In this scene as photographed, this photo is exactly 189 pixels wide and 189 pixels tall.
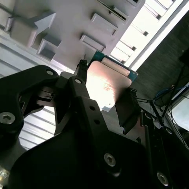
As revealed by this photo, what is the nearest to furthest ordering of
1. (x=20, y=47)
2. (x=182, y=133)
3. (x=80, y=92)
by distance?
(x=80, y=92), (x=20, y=47), (x=182, y=133)

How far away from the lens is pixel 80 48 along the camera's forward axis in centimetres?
35.1

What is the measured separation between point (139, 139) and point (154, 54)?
49.69 inches

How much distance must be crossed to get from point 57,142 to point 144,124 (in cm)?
6.1

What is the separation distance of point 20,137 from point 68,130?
1.706 feet

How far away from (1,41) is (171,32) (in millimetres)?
1151

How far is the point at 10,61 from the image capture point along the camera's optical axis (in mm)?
376

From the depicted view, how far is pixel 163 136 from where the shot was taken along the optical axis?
10.7 centimetres

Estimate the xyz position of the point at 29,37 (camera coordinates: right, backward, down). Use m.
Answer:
(-0.085, -0.203, -0.075)

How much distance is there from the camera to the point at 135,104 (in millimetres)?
132

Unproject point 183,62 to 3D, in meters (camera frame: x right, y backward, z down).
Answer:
(0.680, -1.191, -0.249)

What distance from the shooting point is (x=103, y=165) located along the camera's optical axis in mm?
58

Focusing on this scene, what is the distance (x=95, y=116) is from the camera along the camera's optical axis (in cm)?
8.1

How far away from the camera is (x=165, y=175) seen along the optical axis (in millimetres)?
69

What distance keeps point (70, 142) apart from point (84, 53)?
0.309 meters

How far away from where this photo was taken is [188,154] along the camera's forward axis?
0.310ft

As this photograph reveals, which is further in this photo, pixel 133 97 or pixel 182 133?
pixel 182 133

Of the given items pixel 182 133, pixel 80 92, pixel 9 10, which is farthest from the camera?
pixel 182 133

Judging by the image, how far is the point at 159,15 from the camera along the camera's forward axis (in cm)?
32.1

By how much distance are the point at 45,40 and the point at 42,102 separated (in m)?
0.237

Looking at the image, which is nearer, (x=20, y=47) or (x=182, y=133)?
(x=20, y=47)

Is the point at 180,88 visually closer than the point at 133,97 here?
No

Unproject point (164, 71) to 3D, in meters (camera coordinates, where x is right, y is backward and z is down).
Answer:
(0.587, -1.311, -0.197)
